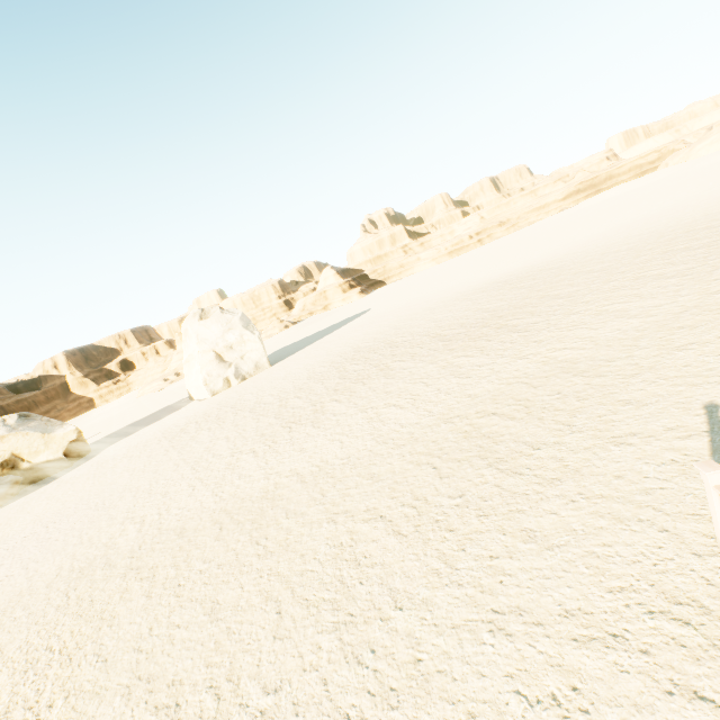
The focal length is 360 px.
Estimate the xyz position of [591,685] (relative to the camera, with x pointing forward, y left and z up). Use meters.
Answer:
(3.20, -2.05, -2.89)

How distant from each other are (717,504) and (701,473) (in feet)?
1.14

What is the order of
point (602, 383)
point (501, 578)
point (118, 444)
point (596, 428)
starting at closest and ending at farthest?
1. point (501, 578)
2. point (596, 428)
3. point (602, 383)
4. point (118, 444)

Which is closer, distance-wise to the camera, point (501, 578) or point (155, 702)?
point (501, 578)

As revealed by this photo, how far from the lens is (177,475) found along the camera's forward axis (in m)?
13.6

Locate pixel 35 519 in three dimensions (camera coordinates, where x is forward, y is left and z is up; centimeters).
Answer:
(1570, 1415, -694)

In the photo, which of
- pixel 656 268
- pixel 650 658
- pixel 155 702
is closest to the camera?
pixel 650 658

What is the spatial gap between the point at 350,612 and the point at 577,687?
2.72 m

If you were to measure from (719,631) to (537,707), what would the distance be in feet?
5.74

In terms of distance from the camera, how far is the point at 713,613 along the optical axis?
10.9 ft

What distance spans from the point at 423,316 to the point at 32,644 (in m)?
22.7

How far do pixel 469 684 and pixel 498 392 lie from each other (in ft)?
22.3

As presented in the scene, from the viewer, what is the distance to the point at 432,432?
877cm

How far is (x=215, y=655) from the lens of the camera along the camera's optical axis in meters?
5.12

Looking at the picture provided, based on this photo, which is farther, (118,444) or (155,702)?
(118,444)

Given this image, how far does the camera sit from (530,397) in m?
8.46

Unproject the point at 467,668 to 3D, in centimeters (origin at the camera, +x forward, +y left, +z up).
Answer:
(371, -111, -318)

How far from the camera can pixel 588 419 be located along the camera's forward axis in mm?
6816

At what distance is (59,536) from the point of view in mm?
12445

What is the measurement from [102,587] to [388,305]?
1458 inches

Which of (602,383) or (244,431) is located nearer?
(602,383)

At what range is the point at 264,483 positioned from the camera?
9844mm

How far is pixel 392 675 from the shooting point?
12.9 ft
